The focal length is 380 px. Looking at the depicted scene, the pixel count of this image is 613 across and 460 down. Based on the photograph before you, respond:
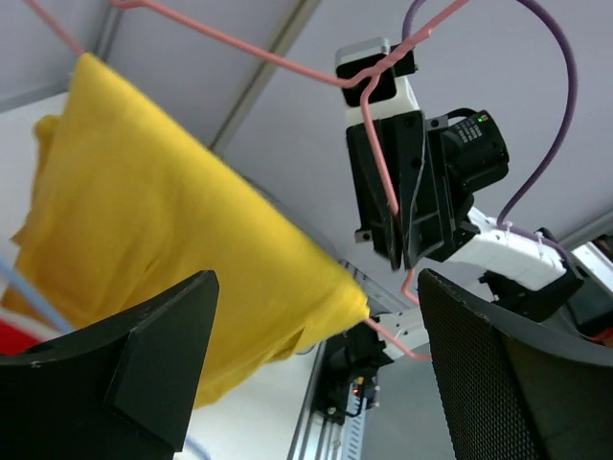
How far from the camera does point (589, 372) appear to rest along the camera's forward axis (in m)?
0.05

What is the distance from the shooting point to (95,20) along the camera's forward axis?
2.418ft

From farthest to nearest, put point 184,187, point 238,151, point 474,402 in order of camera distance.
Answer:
1. point 238,151
2. point 184,187
3. point 474,402

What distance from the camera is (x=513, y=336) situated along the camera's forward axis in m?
0.08

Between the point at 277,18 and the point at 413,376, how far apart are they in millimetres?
769

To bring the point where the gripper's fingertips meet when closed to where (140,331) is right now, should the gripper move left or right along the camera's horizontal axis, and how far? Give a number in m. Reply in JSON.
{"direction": "left", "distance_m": 0.042}

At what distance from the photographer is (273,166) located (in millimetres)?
833

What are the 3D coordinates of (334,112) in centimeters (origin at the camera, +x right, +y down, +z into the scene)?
(4.6, -23.2, 73.5)

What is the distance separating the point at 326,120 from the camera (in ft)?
2.45

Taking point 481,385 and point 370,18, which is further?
point 370,18

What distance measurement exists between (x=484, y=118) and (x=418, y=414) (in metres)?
0.65

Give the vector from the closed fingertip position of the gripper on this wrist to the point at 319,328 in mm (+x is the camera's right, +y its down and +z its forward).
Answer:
(5, 58, 147)

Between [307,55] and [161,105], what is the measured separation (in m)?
0.38

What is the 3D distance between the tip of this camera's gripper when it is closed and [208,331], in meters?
0.04

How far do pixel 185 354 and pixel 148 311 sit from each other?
24 mm

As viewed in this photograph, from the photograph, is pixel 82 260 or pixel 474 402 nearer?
pixel 474 402

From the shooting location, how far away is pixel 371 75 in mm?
279

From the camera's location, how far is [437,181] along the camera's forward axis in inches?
11.34

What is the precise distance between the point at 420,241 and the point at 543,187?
0.62 metres

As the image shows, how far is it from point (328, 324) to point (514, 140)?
0.60 metres

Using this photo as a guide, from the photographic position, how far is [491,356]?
0.09 metres

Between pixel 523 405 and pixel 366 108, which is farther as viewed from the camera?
pixel 366 108

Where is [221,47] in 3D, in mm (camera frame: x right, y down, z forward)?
(-181, -370, 750)

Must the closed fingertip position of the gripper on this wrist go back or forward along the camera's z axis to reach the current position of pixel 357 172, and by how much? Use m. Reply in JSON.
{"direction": "forward", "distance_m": 0.149}

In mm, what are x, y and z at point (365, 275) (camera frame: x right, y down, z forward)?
(143, 119, 991)

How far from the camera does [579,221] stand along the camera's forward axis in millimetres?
781

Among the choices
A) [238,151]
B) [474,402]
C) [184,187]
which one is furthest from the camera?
[238,151]
